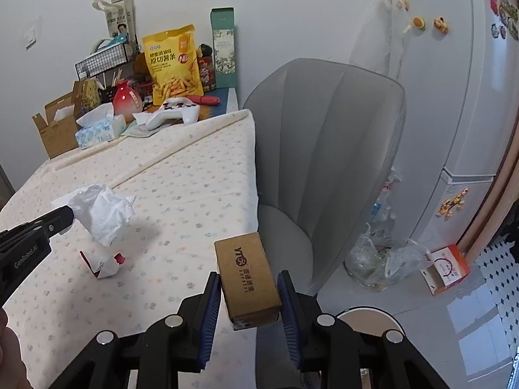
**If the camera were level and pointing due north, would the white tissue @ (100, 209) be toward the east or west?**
west

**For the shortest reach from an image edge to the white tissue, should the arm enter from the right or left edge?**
left

